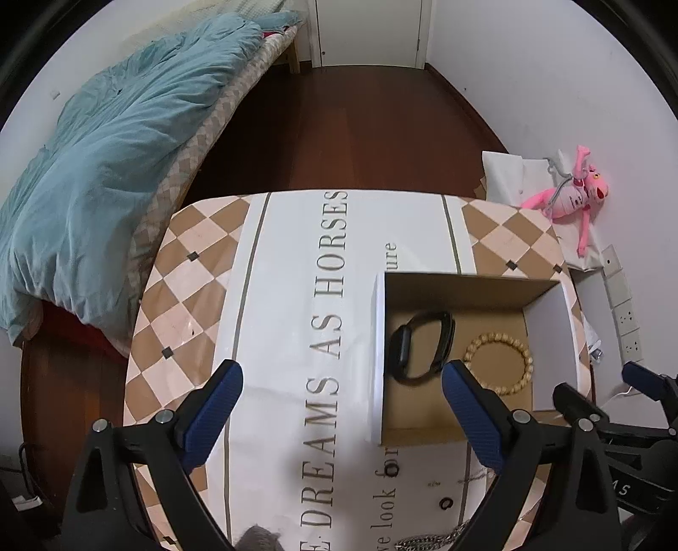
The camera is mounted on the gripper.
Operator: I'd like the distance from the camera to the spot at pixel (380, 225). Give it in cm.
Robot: 29.0 centimetres
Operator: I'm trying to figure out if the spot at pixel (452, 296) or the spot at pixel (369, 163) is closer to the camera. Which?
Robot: the spot at pixel (452, 296)
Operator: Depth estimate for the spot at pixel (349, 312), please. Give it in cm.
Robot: 24.9 centimetres
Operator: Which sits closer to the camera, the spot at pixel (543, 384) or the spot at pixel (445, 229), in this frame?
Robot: the spot at pixel (543, 384)
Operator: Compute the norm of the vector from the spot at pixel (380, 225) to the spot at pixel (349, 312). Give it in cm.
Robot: 11.1 centimetres
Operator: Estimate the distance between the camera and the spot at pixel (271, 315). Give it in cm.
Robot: 24.9 centimetres
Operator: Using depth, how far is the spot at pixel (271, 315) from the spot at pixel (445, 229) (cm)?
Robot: 21.9 centimetres
